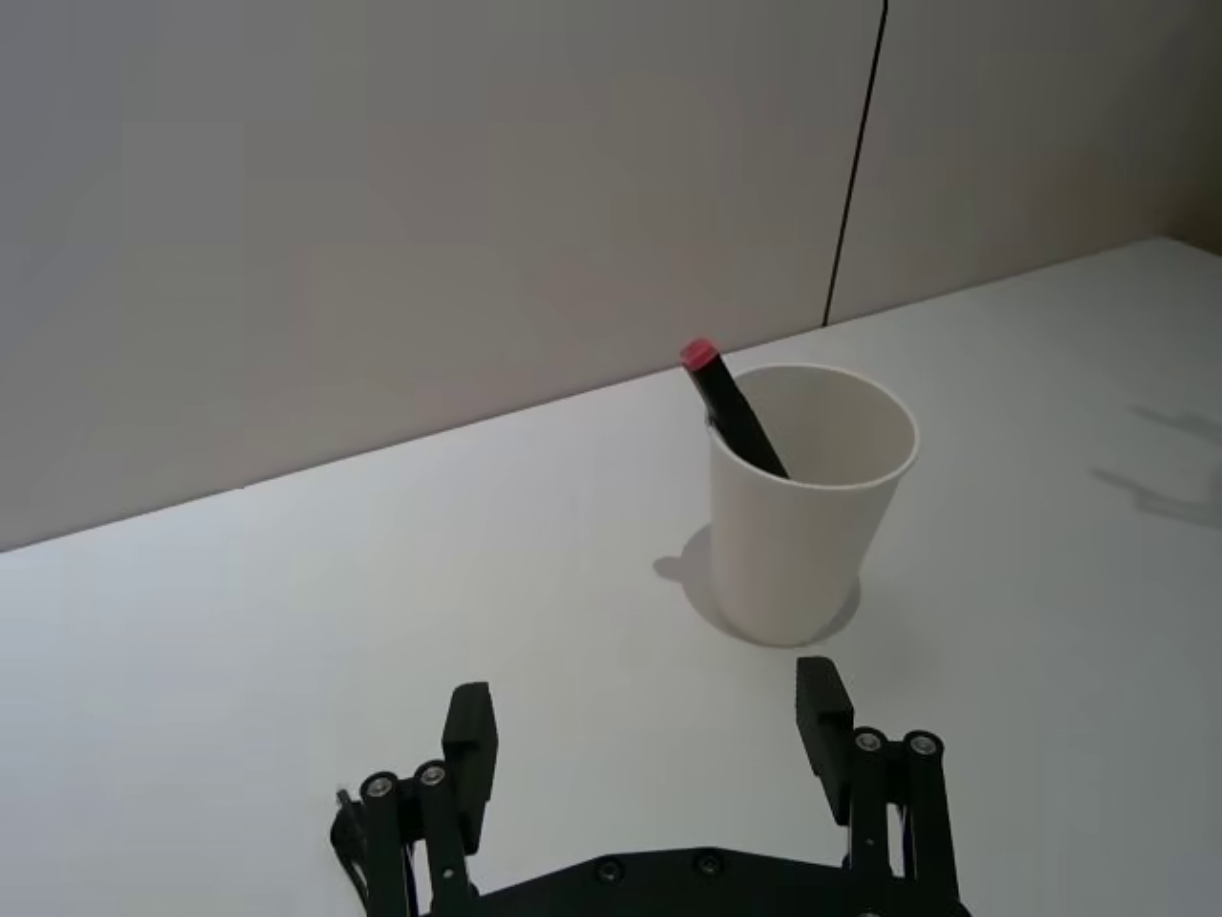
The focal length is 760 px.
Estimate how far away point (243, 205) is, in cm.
36.9
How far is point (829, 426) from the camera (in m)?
0.350
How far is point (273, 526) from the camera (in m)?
0.419
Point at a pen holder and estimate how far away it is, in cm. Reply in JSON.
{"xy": [791, 539], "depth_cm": 30.3}
